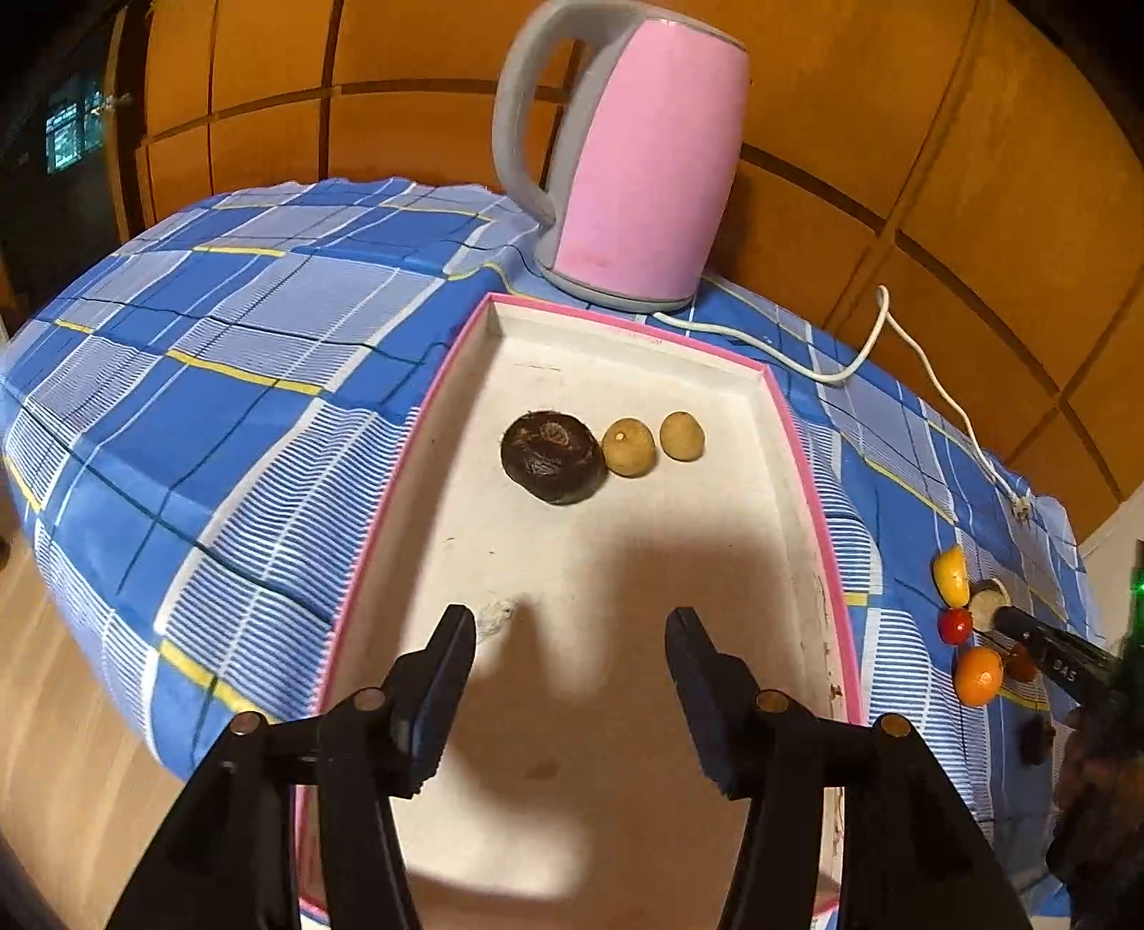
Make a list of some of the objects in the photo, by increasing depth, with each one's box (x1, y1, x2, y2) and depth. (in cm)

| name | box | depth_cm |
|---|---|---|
| white tray with pink rim | [320, 294, 862, 930] | 12.3 |
| dark brown mushroom | [500, 411, 607, 505] | 17.7 |
| small yellow-brown round fruit | [601, 418, 656, 477] | 19.4 |
| small yellow-brown round fruit | [659, 411, 705, 461] | 21.5 |

